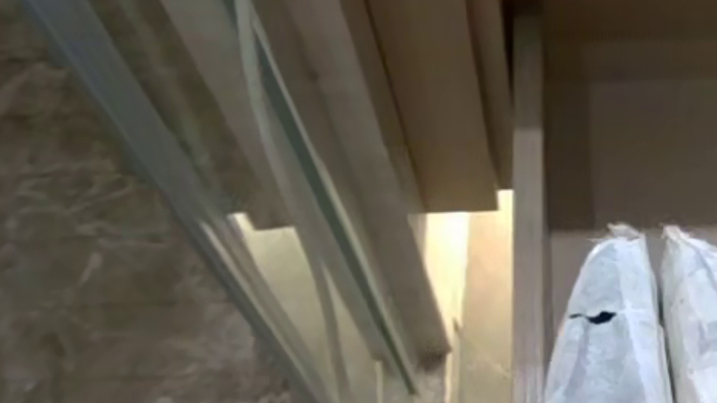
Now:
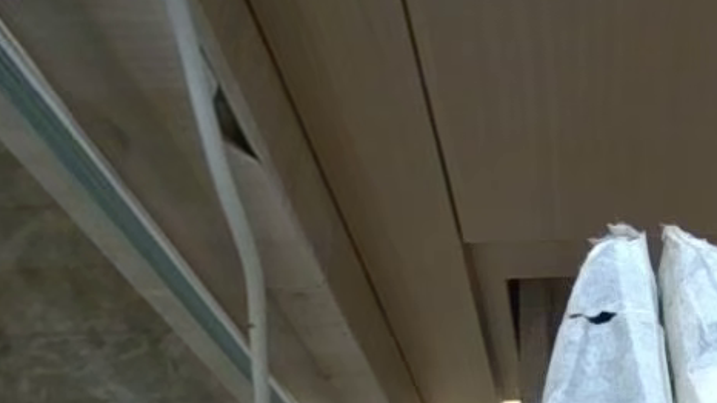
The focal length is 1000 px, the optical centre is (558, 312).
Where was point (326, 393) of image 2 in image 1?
[313, 103]
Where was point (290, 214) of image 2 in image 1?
out of view
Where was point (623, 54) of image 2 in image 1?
out of view
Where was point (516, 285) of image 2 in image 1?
[507, 18]
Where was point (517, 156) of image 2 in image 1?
out of view
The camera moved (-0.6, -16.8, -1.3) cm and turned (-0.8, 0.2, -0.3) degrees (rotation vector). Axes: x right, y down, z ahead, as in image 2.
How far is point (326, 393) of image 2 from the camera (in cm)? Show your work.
Same point in image 1: (313, 103)
Lens distortion: small
Without the rotation = (313, 103) rotated by (0.8, -0.2, 0.3) degrees = (310, 87)
Parallax in y = 87 - 393 = -306 px
Pixels from centre = 87 - 312 = -225 px
Depth = (focal length * move down - pixels from centre * move ahead) / parallax = (1000 * (-16.8) - (-225) * (-1.3)) / (-306) = (-16800 - 292.5) / (-306) = -17092.5 / (-306) = 55.9 cm
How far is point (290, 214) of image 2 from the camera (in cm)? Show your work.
Same point in image 1: out of view, so can't triangulate
Depth by eye ≈ 41.6 cm
